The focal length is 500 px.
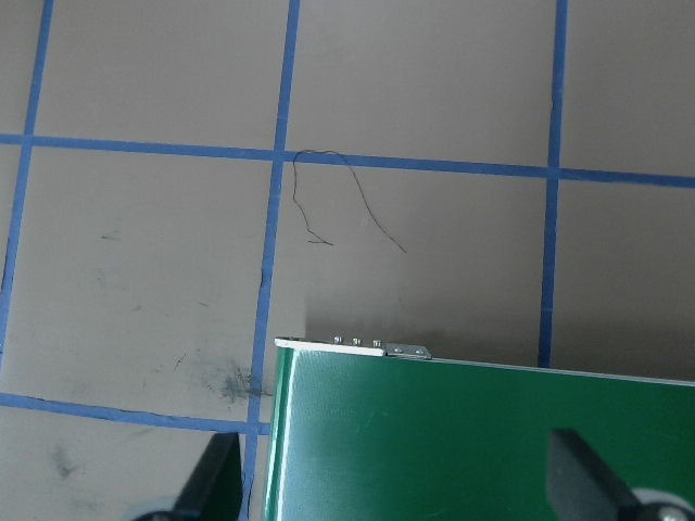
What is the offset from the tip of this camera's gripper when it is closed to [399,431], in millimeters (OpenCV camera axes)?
(22, 65, 199)

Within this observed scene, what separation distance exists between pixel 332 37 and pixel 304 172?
5.03 inches

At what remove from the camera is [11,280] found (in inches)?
18.10

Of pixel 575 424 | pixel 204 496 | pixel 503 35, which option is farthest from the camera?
pixel 503 35

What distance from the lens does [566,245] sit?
1.407ft

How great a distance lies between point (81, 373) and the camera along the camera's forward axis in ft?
1.468

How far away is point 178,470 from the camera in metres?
0.434

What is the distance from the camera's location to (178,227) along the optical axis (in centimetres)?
45.3

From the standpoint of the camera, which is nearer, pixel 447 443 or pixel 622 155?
pixel 447 443

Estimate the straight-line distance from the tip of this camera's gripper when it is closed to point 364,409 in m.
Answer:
0.209

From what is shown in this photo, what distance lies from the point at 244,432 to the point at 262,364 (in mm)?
60

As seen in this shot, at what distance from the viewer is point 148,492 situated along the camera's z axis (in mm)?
434

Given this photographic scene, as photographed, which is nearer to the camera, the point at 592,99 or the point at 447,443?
the point at 447,443

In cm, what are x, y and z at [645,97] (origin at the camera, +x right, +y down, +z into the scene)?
(25.5, -14.1, 43.5)

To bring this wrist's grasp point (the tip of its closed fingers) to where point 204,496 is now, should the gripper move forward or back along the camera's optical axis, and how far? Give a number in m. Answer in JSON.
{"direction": "back", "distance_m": 0.049}

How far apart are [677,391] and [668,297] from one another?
0.100m

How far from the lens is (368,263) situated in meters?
0.439

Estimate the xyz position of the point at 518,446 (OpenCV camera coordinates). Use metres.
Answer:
(0.117, 0.132, 0.353)

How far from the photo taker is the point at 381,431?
361mm

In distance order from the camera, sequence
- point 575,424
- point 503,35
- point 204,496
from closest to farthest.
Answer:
point 204,496 < point 575,424 < point 503,35

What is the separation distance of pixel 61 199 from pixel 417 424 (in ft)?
1.231

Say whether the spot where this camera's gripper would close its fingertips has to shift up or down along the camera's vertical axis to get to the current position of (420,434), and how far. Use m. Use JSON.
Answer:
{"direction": "down", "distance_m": 0.067}

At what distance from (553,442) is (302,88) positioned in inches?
15.40

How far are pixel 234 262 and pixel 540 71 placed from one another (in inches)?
12.58

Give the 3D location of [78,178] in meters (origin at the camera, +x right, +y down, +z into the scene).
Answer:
(-0.253, -0.075, 0.464)

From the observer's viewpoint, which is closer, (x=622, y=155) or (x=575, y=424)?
(x=575, y=424)

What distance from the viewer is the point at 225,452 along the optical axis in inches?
5.19
